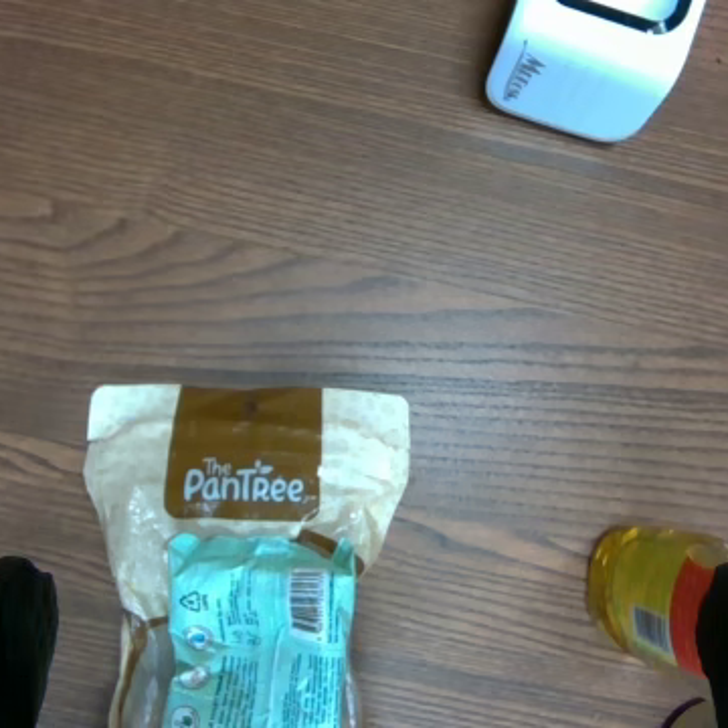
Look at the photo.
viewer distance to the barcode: 10.6 inches
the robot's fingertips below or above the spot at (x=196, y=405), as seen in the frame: Below
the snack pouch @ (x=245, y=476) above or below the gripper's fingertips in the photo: Above
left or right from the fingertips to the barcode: Left
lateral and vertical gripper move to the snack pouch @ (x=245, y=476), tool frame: 2.1 inches to the left, then 4.1 inches down
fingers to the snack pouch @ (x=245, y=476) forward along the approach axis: 6.8 inches
